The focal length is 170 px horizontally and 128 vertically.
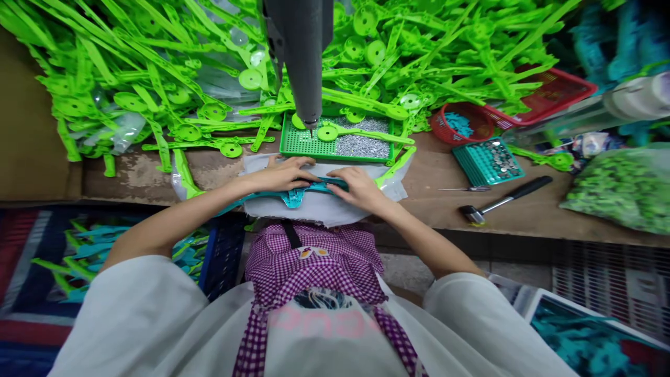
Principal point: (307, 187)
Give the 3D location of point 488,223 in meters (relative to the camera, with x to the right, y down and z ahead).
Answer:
(0.434, 0.114, 0.400)

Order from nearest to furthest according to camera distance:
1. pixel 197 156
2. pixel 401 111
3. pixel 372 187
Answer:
1. pixel 372 187
2. pixel 401 111
3. pixel 197 156

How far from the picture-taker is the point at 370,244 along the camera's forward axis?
1.507 ft

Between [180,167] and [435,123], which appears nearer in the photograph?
[180,167]

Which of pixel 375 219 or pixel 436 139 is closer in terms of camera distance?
pixel 375 219

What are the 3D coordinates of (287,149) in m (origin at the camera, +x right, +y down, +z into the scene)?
(-0.043, -0.114, 0.378)

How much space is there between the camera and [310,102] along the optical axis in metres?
0.194

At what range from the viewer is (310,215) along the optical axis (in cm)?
36.4

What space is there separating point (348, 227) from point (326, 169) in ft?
0.738

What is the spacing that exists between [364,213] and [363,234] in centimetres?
14.1

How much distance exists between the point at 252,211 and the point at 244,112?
0.271m

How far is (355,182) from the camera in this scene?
0.956 ft

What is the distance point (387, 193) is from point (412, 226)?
0.117 meters

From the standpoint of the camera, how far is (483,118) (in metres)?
0.403

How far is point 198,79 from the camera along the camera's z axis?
34.8 cm

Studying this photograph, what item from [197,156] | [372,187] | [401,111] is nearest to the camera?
[372,187]

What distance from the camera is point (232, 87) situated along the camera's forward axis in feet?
1.173

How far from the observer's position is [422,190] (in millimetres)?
388

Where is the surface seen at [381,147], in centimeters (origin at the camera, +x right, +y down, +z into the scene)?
(16.4, -11.9, 36.8)

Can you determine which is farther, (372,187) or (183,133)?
(183,133)

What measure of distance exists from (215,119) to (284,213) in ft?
1.054

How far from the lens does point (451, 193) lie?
39.2cm

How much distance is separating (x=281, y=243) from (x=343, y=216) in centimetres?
16.8
